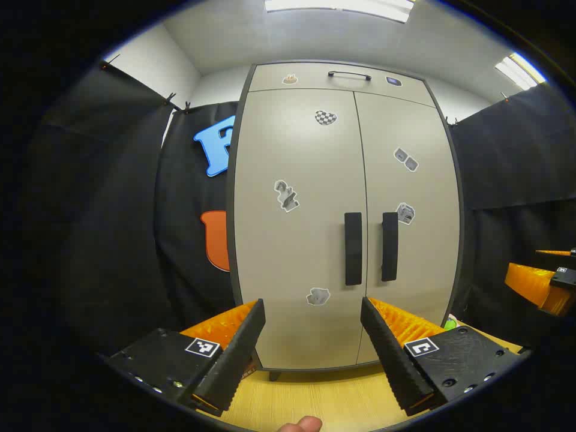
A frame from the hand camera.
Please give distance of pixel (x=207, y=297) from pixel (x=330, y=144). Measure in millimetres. ~804 millimetres
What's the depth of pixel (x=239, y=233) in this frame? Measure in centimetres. ~33.5 centimetres
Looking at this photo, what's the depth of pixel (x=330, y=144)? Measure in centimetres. ~32.7 centimetres
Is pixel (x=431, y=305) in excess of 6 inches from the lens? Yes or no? yes
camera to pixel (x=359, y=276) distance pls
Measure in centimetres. ~29.0 centimetres
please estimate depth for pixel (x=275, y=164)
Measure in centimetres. ~33.3 centimetres
